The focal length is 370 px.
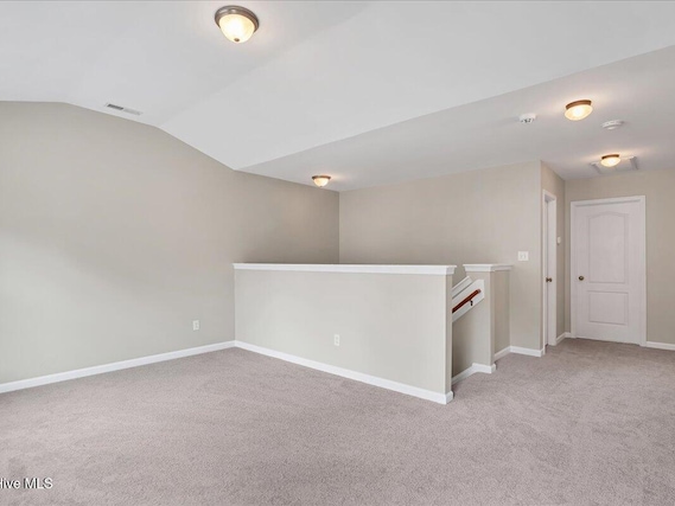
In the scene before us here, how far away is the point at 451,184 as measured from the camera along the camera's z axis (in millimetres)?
5606

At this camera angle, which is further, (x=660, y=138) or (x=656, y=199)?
(x=656, y=199)

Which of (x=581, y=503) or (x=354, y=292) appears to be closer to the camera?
(x=581, y=503)

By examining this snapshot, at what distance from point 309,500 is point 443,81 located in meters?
2.93

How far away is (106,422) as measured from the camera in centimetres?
279

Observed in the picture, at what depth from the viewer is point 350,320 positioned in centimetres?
385

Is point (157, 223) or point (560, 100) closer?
point (560, 100)

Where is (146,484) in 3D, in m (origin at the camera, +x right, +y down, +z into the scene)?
(-1.06, 1.28, 2.03)

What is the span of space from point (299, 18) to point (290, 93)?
910 mm

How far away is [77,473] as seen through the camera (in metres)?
2.12

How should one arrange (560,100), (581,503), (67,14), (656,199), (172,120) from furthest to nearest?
(656,199), (172,120), (560,100), (67,14), (581,503)

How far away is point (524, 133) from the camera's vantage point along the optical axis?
12.4 feet

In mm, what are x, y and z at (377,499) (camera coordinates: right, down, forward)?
(205, 1265, 1926)

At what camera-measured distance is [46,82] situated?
323cm

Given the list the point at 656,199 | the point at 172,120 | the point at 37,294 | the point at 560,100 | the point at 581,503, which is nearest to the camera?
the point at 581,503

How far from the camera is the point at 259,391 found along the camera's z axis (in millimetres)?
3454

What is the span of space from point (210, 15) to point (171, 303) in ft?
10.9

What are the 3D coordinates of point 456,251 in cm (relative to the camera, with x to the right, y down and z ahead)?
(174, -2, 557)

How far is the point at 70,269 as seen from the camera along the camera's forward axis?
3821 mm

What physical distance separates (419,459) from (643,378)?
3049 millimetres

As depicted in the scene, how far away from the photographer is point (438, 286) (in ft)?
10.6

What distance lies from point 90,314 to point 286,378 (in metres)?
2.24

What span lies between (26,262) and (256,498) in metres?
3.31
